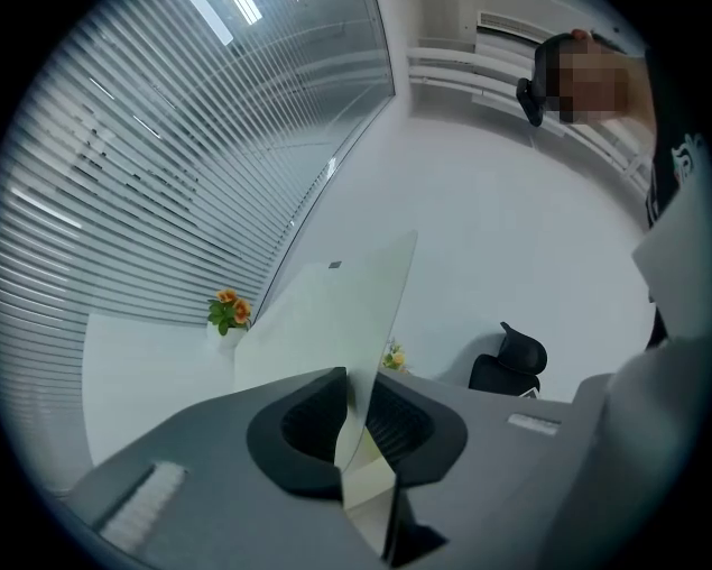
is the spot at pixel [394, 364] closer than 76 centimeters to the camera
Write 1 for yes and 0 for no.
1
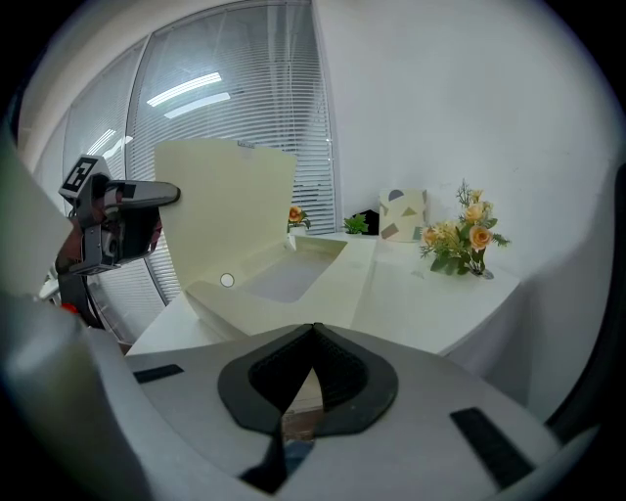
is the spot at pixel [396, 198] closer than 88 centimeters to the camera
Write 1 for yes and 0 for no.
1
